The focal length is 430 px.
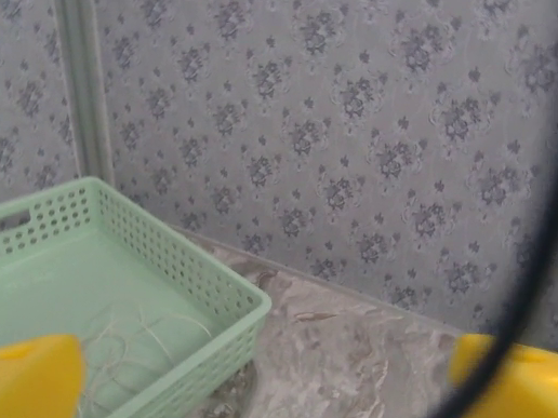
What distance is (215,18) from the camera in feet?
1.718

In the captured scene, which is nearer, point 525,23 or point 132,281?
point 525,23

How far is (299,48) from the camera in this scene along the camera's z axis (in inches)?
19.64

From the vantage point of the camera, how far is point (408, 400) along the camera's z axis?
420mm

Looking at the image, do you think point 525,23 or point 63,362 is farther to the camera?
point 525,23

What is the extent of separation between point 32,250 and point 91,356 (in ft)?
0.644

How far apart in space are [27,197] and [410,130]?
18.43 inches

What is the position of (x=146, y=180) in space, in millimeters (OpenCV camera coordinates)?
(-221, -47, 698)

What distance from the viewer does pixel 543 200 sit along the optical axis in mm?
465

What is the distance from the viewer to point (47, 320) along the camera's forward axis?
1.471 feet

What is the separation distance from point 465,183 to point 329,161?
16.2cm

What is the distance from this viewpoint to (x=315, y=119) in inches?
20.90

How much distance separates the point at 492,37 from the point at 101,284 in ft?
1.655

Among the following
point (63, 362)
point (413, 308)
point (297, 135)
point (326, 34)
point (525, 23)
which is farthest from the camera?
point (413, 308)

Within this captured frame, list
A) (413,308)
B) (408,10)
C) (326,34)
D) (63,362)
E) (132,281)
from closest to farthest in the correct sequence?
(63,362) < (408,10) < (326,34) < (132,281) < (413,308)

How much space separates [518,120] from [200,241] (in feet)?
1.378

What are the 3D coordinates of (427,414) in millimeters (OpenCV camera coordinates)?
(140, 194, 408)

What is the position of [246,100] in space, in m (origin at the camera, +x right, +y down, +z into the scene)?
(-0.044, -0.143, 0.558)

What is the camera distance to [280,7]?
1.595 feet

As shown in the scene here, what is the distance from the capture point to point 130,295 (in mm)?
494

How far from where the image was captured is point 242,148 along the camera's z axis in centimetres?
59.3

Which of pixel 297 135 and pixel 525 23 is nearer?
pixel 525 23

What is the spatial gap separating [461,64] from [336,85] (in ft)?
0.441
